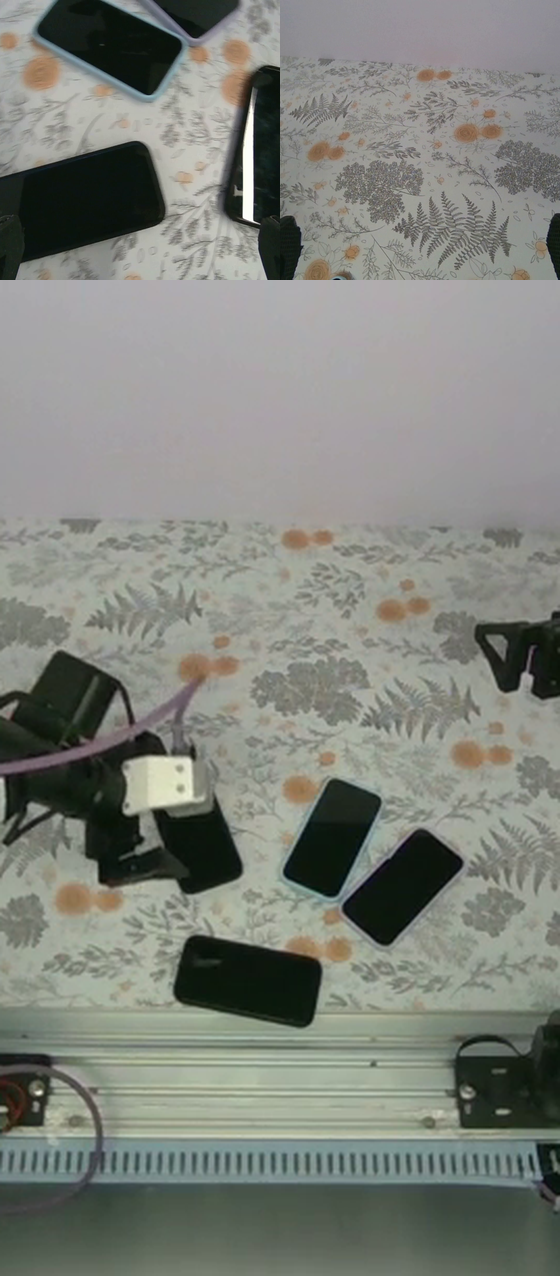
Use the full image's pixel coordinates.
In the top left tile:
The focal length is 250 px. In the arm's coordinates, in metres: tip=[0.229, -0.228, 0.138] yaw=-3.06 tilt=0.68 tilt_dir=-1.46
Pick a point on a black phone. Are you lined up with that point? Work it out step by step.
Black phone: at (81, 198)
Where the gripper would land if it went straight down: (146, 214)
Error right in the image ≈ -0.056 m
Error up in the image ≈ 0.014 m
Image right, in the arm's axes = (cos(yaw), sin(yaw)) = (cos(-3.06), sin(-3.06)) = (-0.997, -0.082)
Image up, in the arm's axes = (-sin(yaw), cos(yaw)) = (0.082, -0.997)
Move = error right · image right + error up · image up = -0.056 · (-0.997, -0.082) + 0.014 · (0.082, -0.997) = (0.057, -0.009) m
Goal = tip + move = (0.229, -0.228) + (0.057, -0.009) = (0.286, -0.237) m
Distance to move = √(0.057² + (-0.009)²) = 0.058 m
Lined up (within 0.02 m)? 0.058 ≥ 0.02, so no
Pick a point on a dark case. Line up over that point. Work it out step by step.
Dark case: at (2, 195)
Where the gripper would land if it went straight down: (146, 214)
Error right in the image ≈ -0.126 m
Error up in the image ≈ 0.016 m
Image right, in the arm's axes = (cos(yaw), sin(yaw)) = (cos(-3.06), sin(-3.06)) = (-0.997, -0.082)
Image up, in the arm's axes = (-sin(yaw), cos(yaw)) = (0.082, -0.997)
Move = error right · image right + error up · image up = -0.126 · (-0.997, -0.082) + 0.016 · (0.082, -0.997) = (0.127, -0.006) m
Goal = tip + move = (0.229, -0.228) + (0.127, -0.006) = (0.356, -0.234) m
Distance to move = √(0.127² + (-0.006)²) = 0.127 m
Lined up to begin with (within 0.02 m)? 0.127 ≥ 0.02, so no
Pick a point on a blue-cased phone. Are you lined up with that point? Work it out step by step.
Blue-cased phone: at (109, 43)
Where the gripper would land if it went straight down: (146, 214)
Error right in the image ≈ -0.035 m
Error up in the image ≈ 0.166 m
Image right, in the arm's axes = (cos(yaw), sin(yaw)) = (cos(-3.06), sin(-3.06)) = (-0.997, -0.082)
Image up, in the arm's axes = (-sin(yaw), cos(yaw)) = (0.082, -0.997)
Move = error right · image right + error up · image up = -0.035 · (-0.997, -0.082) + 0.166 · (0.082, -0.997) = (0.049, -0.163) m
Goal = tip + move = (0.229, -0.228) + (0.049, -0.163) = (0.278, -0.391) m
Distance to move = √(0.049² + (-0.163)²) = 0.170 m
Lined up (within 0.02 m)? 0.170 ≥ 0.02, so no
